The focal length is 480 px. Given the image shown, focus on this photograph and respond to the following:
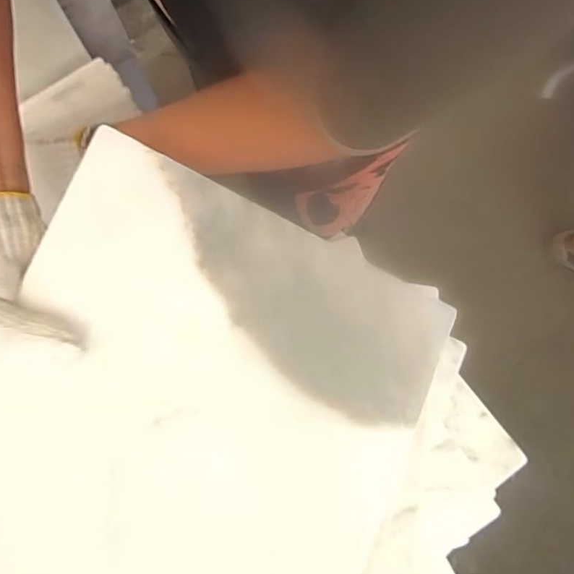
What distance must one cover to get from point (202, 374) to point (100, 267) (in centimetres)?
9.6

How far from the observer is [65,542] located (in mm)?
291

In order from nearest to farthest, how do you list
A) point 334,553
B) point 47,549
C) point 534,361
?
point 47,549 < point 334,553 < point 534,361

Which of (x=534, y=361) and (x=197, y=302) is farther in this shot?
(x=534, y=361)

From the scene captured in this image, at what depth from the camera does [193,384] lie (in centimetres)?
31.5

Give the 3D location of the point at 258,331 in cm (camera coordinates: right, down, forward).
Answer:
(-2.0, 3.0, 33.1)

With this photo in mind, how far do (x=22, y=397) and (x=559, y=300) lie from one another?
1300mm

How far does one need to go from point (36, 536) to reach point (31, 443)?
0.057m

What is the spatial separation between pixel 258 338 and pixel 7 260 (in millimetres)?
163

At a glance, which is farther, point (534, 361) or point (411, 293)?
point (534, 361)

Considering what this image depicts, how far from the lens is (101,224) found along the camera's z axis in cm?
29.2

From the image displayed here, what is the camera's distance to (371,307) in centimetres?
36.9

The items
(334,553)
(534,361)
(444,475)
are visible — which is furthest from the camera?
(534,361)

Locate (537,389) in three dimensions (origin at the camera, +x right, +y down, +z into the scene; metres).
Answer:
(0.608, 0.247, 1.206)

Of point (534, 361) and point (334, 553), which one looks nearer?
point (334, 553)

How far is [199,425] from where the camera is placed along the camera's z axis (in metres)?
0.319

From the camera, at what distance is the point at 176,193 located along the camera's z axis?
12.07 inches

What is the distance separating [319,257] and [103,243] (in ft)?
0.488

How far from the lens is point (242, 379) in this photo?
1.079ft

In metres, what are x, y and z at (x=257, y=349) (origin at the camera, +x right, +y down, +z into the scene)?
(-0.021, 0.043, 0.331)

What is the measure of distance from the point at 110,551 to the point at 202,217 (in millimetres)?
220

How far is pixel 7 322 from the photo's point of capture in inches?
9.88

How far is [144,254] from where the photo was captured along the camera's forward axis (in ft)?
0.996
